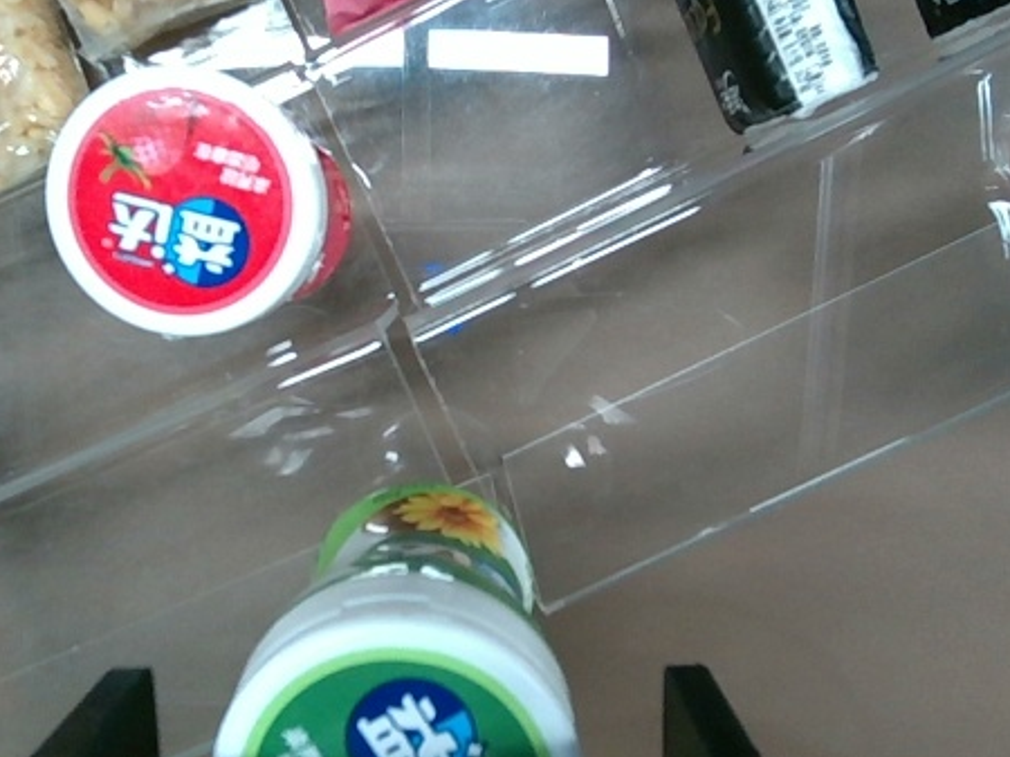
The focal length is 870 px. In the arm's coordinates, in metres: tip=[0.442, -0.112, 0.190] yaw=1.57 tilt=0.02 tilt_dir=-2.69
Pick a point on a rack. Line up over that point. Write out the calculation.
Rack: pixel (665, 322)
Spot straight below the gripper: (417, 675)
Offset right in the image ≈ 0.086 m
Offset up in the image ≈ 0.052 m
Image right, in the arm's axes = (cos(yaw), sin(yaw)) = (cos(1.57), sin(1.57)) = (0.001, 1.000)
Image up, in the arm's axes = (-sin(yaw), cos(yaw)) = (-1.000, 0.001)
Move = offset right · image right + offset up · image up = 0.086 · (0.001, 1.000) + 0.052 · (-1.000, 0.001) = (-0.052, 0.086) m
Target = tip + move = (0.442, -0.112) + (-0.052, 0.086) = (0.390, -0.026) m
Length of the move = √((-0.052)² + 0.086²) = 0.100 m
Lined up before the move (within 0.02 m)? 0.100 ≥ 0.02, so no
